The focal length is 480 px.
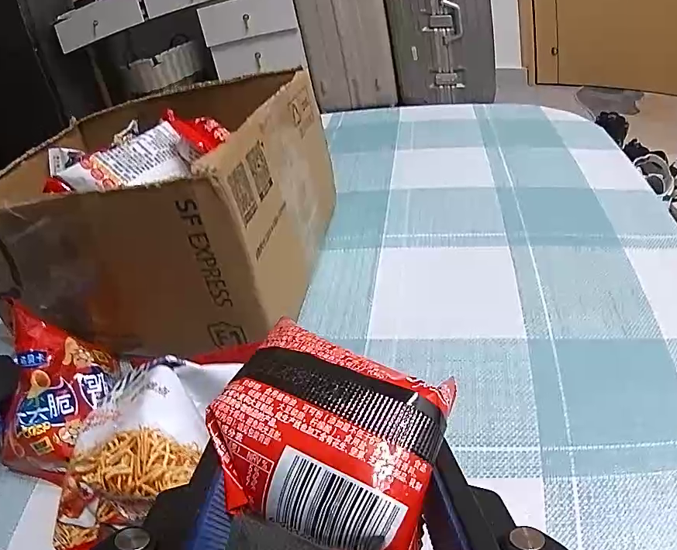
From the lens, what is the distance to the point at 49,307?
0.222m

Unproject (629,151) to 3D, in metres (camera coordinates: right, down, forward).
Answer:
(0.794, -0.363, 1.106)

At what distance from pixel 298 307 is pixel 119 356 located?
0.329 ft

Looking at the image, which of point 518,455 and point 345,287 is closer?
point 518,455

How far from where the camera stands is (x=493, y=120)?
430 mm

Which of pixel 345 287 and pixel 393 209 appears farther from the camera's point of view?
pixel 393 209

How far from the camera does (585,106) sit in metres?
1.645

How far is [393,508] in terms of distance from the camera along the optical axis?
8.8cm

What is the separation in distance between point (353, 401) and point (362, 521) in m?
0.027

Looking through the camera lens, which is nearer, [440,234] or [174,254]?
[174,254]

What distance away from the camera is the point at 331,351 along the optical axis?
0.378ft

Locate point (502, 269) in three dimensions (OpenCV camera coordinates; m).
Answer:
(0.089, -0.005, 0.249)

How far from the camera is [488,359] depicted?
201mm

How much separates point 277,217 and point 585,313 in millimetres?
155

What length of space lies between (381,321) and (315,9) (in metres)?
1.544

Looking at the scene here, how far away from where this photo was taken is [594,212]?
282 millimetres

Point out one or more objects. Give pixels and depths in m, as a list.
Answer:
- red snack packet (329, 448): 0.094 m

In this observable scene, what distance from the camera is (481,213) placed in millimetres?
296
